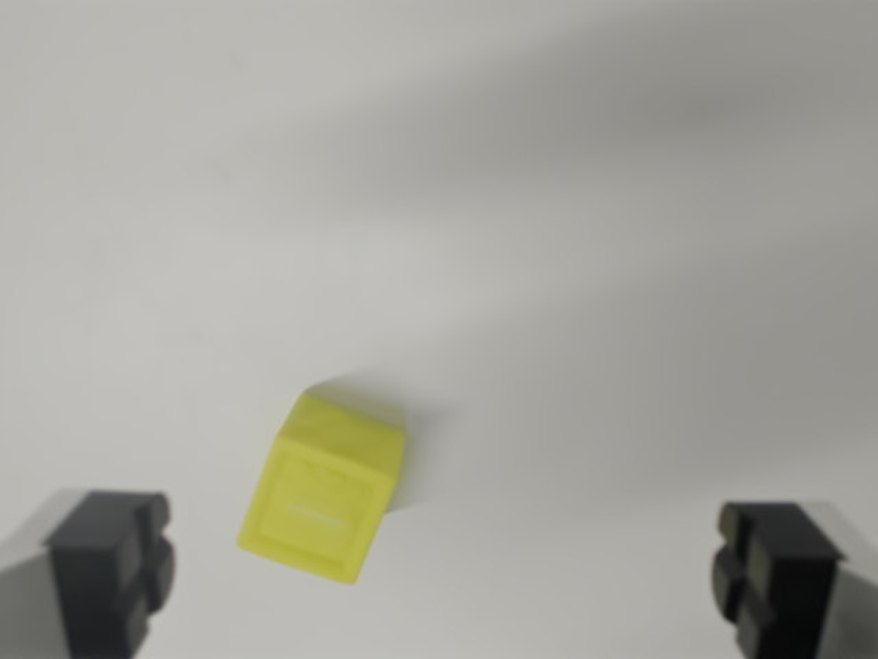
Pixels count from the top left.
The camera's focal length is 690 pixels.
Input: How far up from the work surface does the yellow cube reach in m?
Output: Approx. 0.06 meters
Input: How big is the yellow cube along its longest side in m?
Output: Approx. 0.08 meters
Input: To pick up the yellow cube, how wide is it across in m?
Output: Approx. 0.05 meters
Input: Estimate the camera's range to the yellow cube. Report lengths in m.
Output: Approx. 0.29 meters
